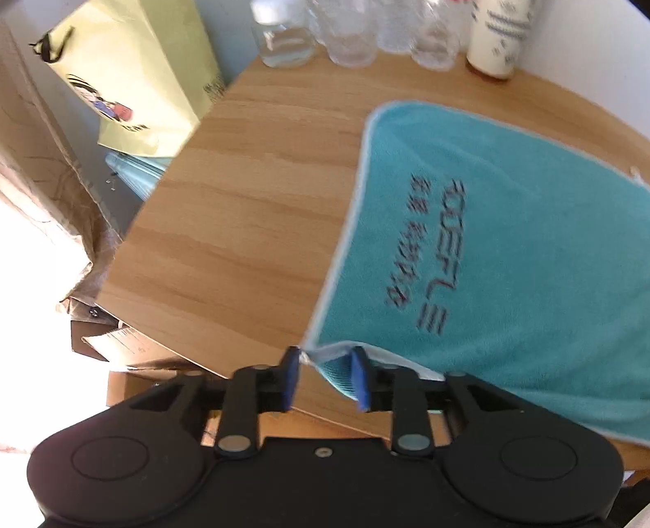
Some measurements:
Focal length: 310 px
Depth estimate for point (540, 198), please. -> 9.0 inches.
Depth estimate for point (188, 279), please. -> 9.7 inches.
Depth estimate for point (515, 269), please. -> 8.1 inches.
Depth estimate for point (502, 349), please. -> 7.2 inches.
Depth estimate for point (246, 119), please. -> 12.7 inches.
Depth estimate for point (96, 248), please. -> 25.3 inches.
